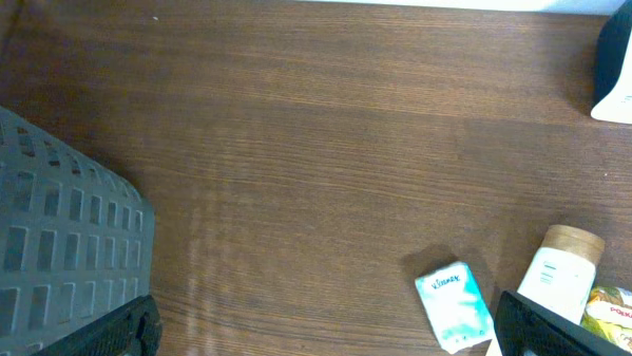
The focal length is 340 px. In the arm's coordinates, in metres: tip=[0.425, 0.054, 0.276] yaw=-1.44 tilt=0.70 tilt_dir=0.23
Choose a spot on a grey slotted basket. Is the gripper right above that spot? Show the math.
Grey slotted basket: at (72, 216)
Spot straight below the gripper: (351, 286)
Offset right in the image ≈ -0.209 m
Offset up in the image ≈ 0.053 m
Image right, in the arm's axes = (cos(yaw), sin(yaw)) = (cos(-1.44), sin(-1.44)) = (0.130, -0.991)
Image up, in the arm's axes = (-sin(yaw), cos(yaw)) = (0.991, 0.130)
Move = offset right × image right + offset up × image up = -0.209 × (0.130, -0.991) + 0.053 × (0.991, 0.130) = (0.025, 0.214) m
Goal = tip + move = (0.425, 0.054) + (0.025, 0.214) = (0.450, 0.268) m
Distance to move = √(0.025² + 0.214²) = 0.215 m
Lined up (within 0.02 m)? 0.215 ≥ 0.02, so no
